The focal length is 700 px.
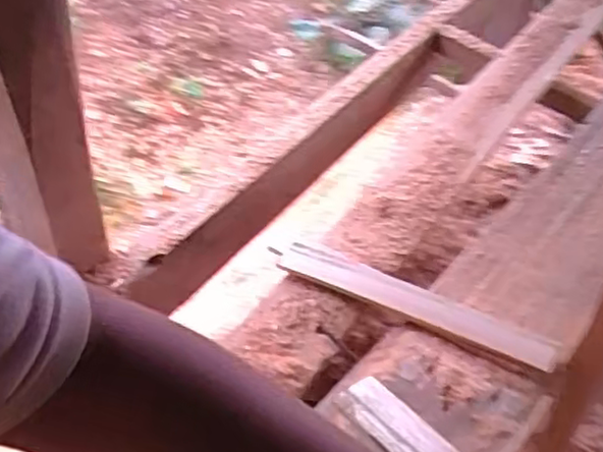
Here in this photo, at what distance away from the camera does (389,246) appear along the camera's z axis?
0.789 m

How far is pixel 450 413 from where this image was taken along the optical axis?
60.7 centimetres

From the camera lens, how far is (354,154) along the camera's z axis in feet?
6.674

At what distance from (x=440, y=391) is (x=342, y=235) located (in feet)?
0.749

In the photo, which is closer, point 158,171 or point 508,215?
point 508,215

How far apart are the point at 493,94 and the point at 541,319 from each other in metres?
0.410

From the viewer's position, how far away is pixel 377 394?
0.525 m

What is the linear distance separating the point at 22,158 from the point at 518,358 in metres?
0.496

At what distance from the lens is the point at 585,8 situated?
116.2cm

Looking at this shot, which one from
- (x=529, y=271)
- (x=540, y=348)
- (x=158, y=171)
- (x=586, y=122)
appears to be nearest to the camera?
(x=540, y=348)

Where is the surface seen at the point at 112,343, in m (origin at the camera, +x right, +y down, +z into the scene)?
(-0.097, 0.061, 0.365)

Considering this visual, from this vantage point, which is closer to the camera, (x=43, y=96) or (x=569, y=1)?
(x=43, y=96)

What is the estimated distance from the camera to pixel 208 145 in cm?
287.2

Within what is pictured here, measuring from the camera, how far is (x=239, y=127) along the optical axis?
9.678 ft

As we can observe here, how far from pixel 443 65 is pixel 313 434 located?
0.920 m

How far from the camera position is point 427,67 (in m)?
1.182

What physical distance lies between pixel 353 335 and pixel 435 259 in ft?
0.456

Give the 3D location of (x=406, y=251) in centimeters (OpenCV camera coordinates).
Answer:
(11.9, 2.9, 78.6)

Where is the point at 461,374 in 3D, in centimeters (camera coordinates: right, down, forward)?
(15.0, 13.9, 64.8)

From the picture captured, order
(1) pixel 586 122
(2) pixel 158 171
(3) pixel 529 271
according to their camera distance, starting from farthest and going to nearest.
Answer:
1. (2) pixel 158 171
2. (1) pixel 586 122
3. (3) pixel 529 271

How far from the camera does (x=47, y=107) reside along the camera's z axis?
600mm

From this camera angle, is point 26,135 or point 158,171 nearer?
point 26,135

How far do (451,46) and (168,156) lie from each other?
1805 mm
